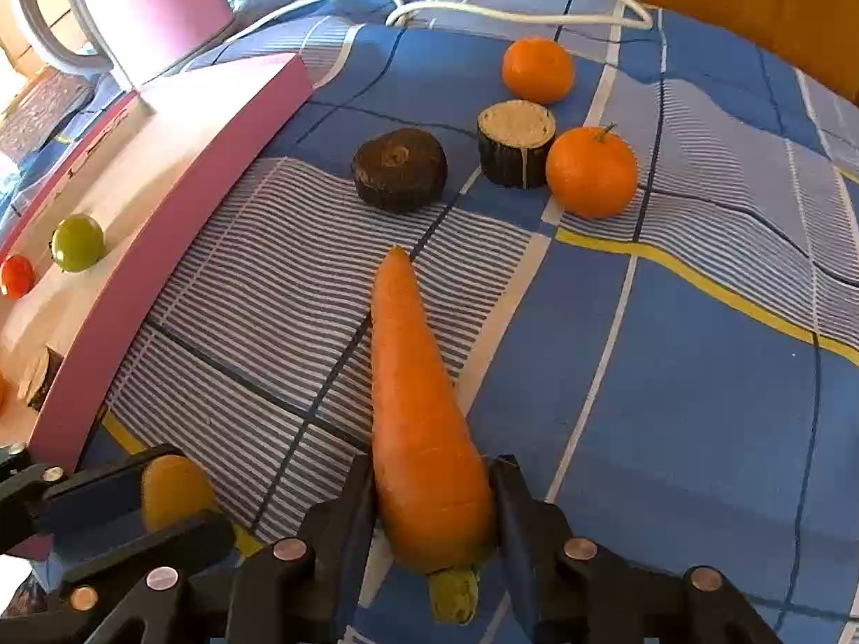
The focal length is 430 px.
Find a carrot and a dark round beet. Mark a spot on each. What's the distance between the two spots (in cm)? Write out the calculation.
Carrot: pixel (422, 396), depth: about 11.3 cm
Dark round beet: pixel (398, 168), depth: about 15.8 cm
Difference in the image plane: about 8.4 cm
Depth difference = 15.8 - 11.3 = 4.5 cm
Distance = sqrt(difference in the image plane^2 + depth difference^2) = sqrt(8.4^2 + 4.5^2) = 9.5 cm
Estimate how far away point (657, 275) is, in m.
0.146
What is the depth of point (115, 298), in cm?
13.8
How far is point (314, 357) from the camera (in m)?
0.145
